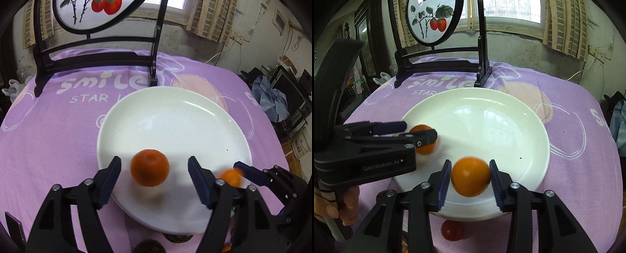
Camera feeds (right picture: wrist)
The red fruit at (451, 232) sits 10 centimetres from the camera.
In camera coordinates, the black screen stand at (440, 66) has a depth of 36 centimetres.
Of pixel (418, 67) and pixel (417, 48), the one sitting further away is pixel (417, 48).
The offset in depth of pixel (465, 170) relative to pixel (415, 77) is -32 centimetres.
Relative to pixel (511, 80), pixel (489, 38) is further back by 37 centimetres.
